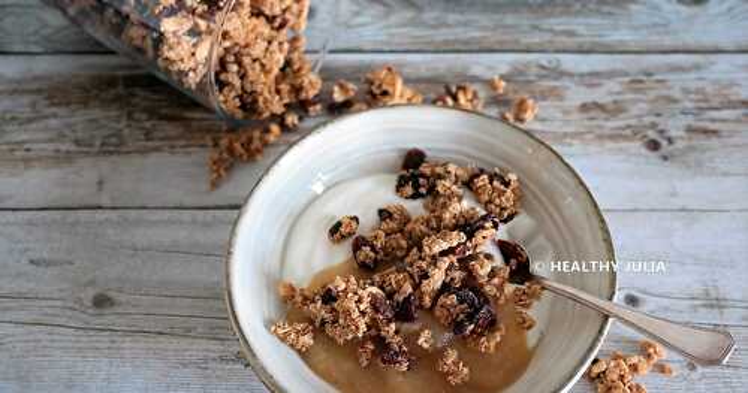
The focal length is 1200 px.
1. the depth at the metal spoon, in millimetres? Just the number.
504
